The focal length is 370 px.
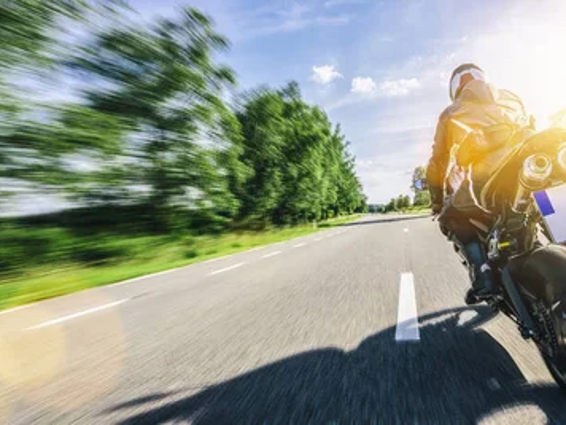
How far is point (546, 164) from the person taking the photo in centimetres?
171

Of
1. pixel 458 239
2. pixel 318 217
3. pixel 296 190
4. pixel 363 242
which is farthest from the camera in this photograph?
pixel 318 217

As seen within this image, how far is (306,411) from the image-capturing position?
1804 millimetres

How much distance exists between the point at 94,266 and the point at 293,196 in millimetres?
27304

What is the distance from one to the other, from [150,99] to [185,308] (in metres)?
16.4

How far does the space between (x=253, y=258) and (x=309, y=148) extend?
105 ft

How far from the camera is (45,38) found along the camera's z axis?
12.0m

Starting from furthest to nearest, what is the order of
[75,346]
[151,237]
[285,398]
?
[151,237] > [75,346] > [285,398]

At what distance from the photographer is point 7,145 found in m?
10.8

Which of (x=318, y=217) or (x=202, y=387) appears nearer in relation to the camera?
(x=202, y=387)

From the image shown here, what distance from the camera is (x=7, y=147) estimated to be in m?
10.8

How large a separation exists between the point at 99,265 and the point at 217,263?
518cm

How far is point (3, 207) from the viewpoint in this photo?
10.7m

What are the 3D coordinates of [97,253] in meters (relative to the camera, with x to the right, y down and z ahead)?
(-6.27, 1.43, 13.64)

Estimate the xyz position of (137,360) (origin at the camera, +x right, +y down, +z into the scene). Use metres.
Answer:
(-1.07, 1.12, 2.95)

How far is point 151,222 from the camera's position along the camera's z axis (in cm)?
1808

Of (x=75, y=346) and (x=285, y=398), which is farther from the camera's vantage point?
(x=75, y=346)

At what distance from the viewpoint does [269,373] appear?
234cm

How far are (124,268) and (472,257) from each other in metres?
11.4

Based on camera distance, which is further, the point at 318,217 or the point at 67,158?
the point at 318,217

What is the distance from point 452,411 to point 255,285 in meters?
4.36

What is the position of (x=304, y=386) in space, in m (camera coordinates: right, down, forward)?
(0.13, 0.98, 2.08)

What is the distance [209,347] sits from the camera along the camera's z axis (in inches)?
119
